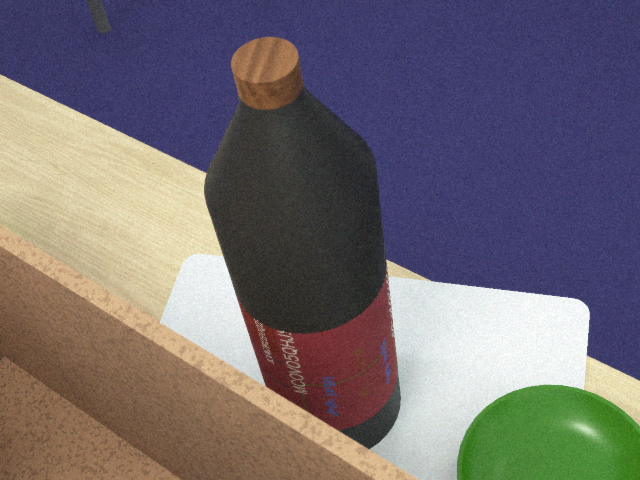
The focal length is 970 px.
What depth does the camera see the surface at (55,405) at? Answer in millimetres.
I'd estimate 689 millimetres.

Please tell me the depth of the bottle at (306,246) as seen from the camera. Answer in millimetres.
461 millimetres from the camera.

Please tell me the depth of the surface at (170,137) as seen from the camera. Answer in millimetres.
1785 millimetres.

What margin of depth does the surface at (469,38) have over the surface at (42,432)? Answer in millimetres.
Roughly 1178 millimetres.

